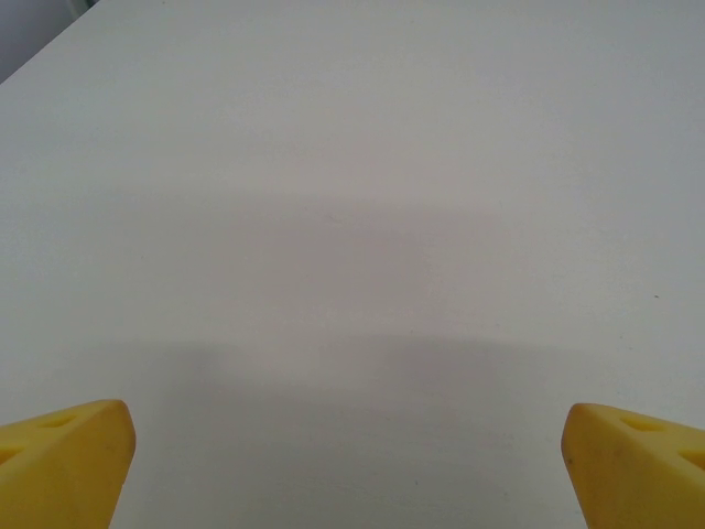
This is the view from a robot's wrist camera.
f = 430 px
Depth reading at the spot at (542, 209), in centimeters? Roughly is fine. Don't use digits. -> Twenty centimetres.
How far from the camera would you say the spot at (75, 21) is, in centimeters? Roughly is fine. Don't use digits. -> Thirty-seven centimetres.
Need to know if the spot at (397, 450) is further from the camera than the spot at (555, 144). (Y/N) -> N.
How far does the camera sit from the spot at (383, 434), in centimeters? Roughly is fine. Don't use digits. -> Fourteen centimetres.
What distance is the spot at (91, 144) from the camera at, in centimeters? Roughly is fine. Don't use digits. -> Twenty-four centimetres.
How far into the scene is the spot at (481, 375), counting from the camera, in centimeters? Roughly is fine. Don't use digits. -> Sixteen centimetres.
